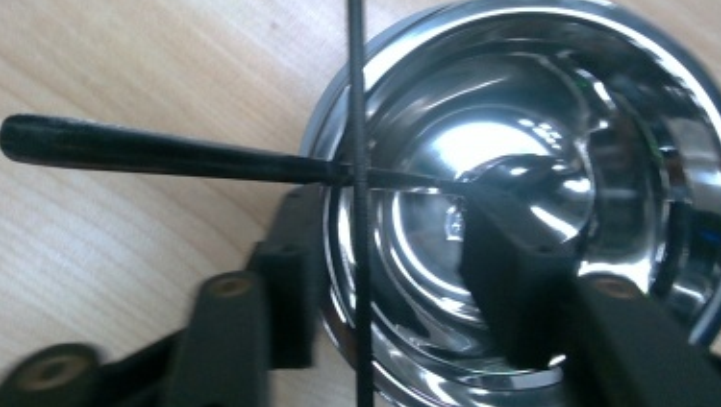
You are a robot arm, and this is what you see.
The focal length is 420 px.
Q1. Quick one: depth of the black-handled spoon at (143, 150)?
A1. 9.0 centimetres

Q2. Find the real distance, not the image one, between the bowl at (643, 108) and the point at (418, 23).
A2. 8.1 centimetres

Q3. what depth is the bowl at (643, 108) at
A3. 13.6 centimetres

Q4. Distance from the black-handled spoon at (143, 150) to the point at (102, 215)?
A4. 10.2 centimetres

Q5. Which one is closer to the lens, the point at (70, 262) or the point at (677, 308), in this image?
A5. The point at (677, 308)

Q6. the depth at the point at (102, 215)?
A6. 17.1 centimetres

Q7. Quick one: depth of the point at (233, 70)?
A7. 16.7 centimetres

